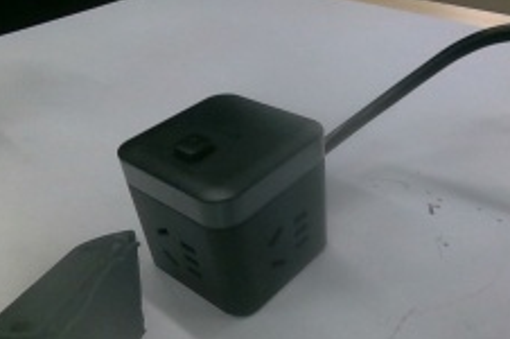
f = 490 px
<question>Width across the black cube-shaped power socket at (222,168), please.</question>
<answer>0.074 m</answer>
